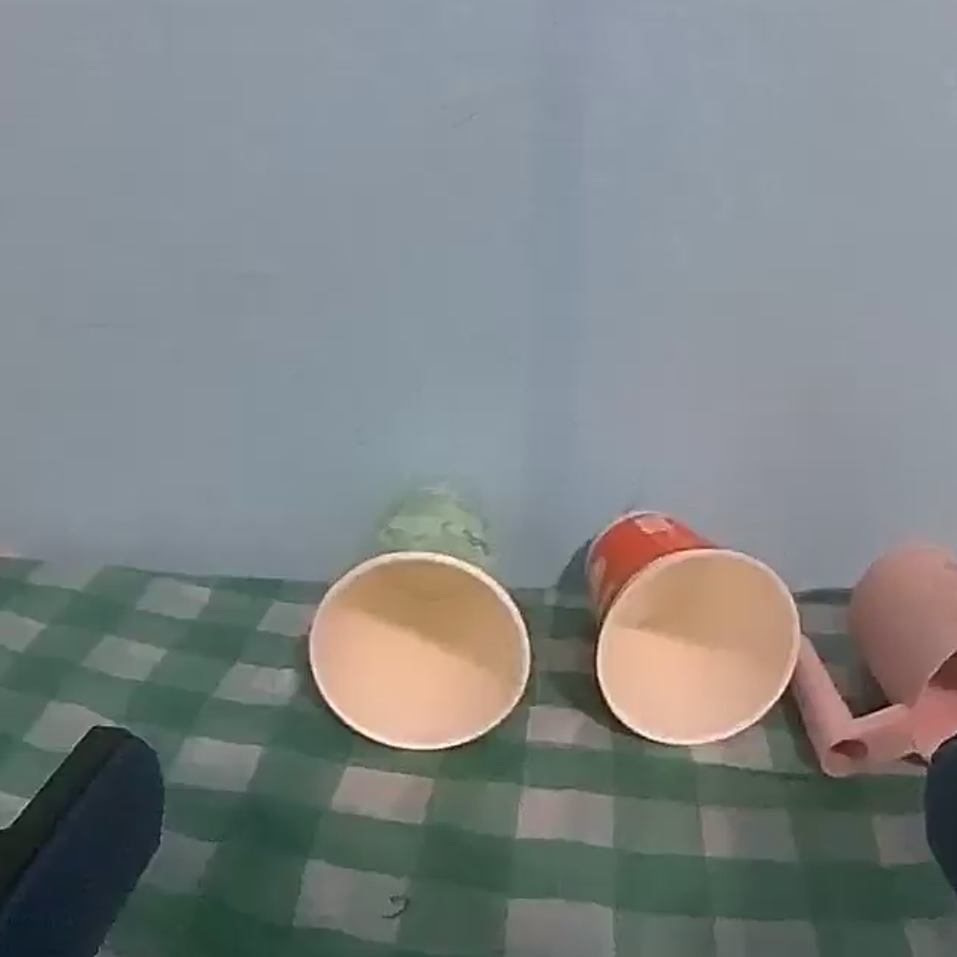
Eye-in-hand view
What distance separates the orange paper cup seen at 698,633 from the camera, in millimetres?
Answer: 401mm
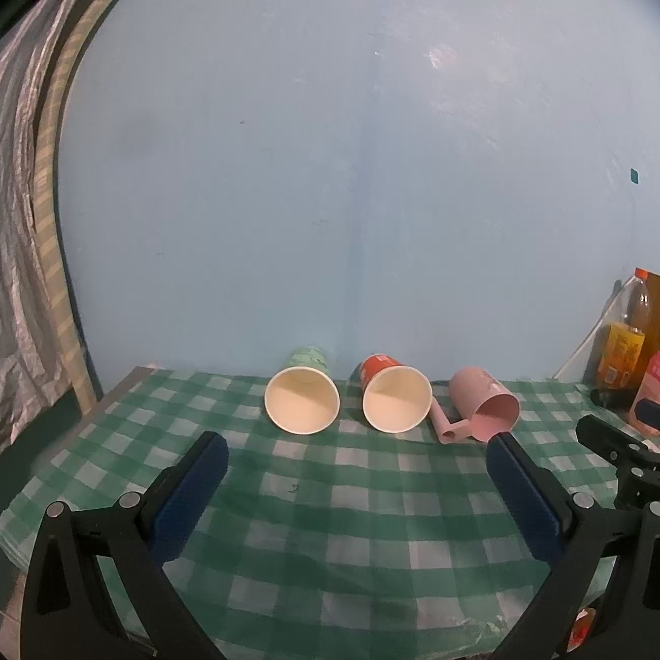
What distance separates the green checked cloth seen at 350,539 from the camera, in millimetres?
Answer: 232mm
